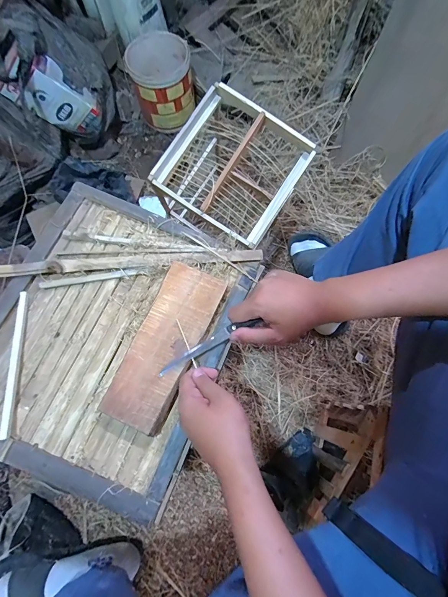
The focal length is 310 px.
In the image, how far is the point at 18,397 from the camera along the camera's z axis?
0.417 metres

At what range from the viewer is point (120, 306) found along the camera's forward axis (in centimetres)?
46.8

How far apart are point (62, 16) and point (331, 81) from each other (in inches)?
35.85

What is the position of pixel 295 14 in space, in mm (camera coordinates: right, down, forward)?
(217, -868, 939)

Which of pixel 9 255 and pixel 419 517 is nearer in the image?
pixel 419 517

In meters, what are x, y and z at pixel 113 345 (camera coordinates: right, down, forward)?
(-0.161, 0.069, 0.450)

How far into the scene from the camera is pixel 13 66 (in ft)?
2.485

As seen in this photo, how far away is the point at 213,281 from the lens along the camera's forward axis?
45.5 cm

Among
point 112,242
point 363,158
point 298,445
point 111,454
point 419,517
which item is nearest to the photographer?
point 419,517

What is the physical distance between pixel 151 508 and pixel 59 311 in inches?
11.80

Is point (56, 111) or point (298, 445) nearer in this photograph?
point (298, 445)

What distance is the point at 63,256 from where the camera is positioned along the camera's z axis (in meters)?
0.479

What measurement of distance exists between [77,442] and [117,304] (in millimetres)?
196

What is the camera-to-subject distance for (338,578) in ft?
1.027

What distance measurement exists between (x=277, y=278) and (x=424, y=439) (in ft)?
0.885

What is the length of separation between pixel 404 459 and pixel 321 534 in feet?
0.451

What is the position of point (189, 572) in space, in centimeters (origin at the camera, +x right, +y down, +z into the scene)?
(-7.3, 57.9, 64.9)

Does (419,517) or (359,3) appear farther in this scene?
(359,3)

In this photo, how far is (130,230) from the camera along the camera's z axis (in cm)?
50.3

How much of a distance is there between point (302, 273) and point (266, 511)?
65.8 centimetres

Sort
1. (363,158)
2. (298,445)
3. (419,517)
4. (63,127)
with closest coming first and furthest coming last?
1. (419,517)
2. (298,445)
3. (363,158)
4. (63,127)

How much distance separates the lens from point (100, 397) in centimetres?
42.9

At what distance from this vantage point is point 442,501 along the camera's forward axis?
333 millimetres
